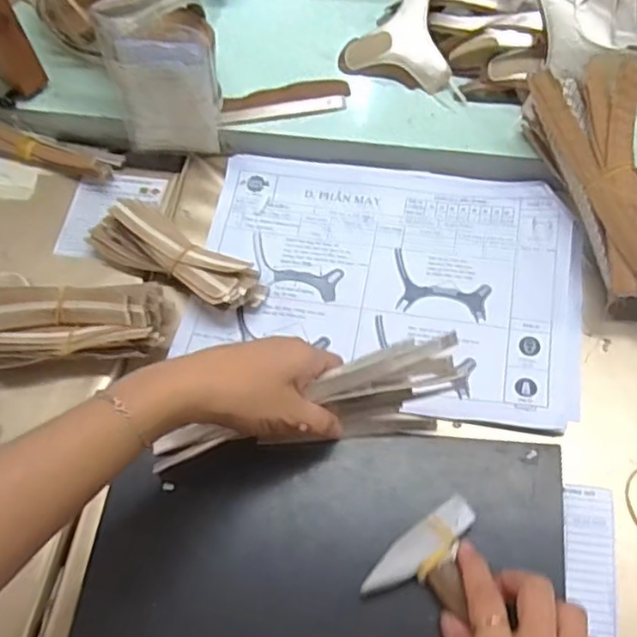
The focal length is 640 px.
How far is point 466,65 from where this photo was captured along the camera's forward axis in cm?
57.8

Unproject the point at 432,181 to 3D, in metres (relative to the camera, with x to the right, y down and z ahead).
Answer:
(0.099, -0.116, 0.558)

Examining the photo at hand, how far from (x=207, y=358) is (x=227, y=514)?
115 millimetres

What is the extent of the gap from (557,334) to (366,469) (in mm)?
184

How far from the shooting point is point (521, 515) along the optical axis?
1.319ft

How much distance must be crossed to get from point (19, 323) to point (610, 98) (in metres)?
0.463

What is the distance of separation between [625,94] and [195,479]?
0.411m

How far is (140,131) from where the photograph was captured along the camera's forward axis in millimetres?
570

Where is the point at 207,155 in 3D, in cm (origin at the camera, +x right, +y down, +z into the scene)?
(-9.5, -14.1, 59.1)

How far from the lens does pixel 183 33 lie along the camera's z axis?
50.4 cm

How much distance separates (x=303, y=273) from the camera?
529 millimetres

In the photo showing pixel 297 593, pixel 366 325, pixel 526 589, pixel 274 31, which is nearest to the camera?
pixel 526 589

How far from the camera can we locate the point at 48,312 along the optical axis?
0.493m

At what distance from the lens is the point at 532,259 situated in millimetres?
510

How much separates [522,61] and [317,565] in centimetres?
44.0

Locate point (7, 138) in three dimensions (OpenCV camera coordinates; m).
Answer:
(-0.262, -0.150, 0.586)

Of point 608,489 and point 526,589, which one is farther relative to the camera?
point 608,489

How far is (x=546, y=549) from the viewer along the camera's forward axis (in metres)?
0.389

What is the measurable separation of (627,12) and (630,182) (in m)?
0.183

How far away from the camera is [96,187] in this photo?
0.577 metres

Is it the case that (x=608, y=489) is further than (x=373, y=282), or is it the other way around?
(x=373, y=282)

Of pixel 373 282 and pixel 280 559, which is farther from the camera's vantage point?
pixel 373 282

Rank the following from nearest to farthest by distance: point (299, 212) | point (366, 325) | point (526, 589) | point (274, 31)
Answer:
point (526, 589) < point (366, 325) < point (299, 212) < point (274, 31)
